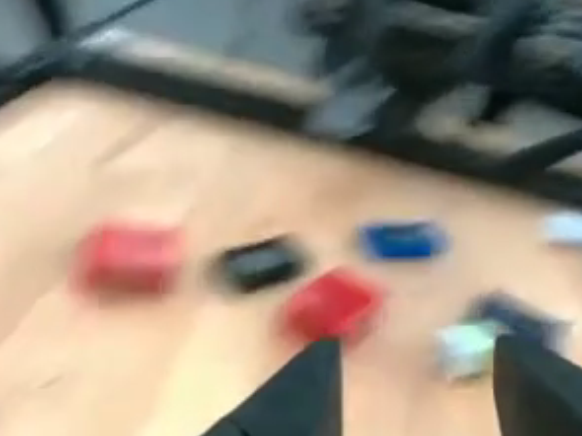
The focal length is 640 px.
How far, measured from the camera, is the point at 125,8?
366.6 centimetres

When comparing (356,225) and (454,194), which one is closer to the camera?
(356,225)

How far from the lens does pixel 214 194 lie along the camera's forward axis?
56.0 cm

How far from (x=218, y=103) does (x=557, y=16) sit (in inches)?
15.69

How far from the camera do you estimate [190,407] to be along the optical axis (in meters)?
0.356

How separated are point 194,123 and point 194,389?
0.368 metres

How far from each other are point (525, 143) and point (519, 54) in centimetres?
38.6

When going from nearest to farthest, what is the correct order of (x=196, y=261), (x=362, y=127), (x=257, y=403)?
(x=257, y=403) → (x=196, y=261) → (x=362, y=127)

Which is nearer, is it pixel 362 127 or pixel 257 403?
pixel 257 403

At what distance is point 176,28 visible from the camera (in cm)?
338.7

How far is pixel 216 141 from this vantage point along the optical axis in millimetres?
649

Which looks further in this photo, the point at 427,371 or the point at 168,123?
the point at 168,123

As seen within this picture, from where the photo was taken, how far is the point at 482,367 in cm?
40.7

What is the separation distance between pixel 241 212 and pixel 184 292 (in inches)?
4.75

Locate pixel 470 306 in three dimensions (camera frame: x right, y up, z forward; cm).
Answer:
(14.0, -6.9, 48.2)

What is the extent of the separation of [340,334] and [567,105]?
1.993ft

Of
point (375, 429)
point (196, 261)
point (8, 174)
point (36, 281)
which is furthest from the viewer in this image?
point (8, 174)

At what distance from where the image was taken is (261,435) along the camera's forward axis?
70 mm

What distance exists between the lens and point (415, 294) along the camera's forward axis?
1.585 feet

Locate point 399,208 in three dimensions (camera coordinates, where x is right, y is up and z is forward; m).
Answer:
(0.104, 0.009, 0.600)

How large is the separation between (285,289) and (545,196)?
35.2cm

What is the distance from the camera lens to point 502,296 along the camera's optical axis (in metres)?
0.473

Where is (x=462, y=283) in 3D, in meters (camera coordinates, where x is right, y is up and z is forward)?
(0.140, -0.053, 0.508)
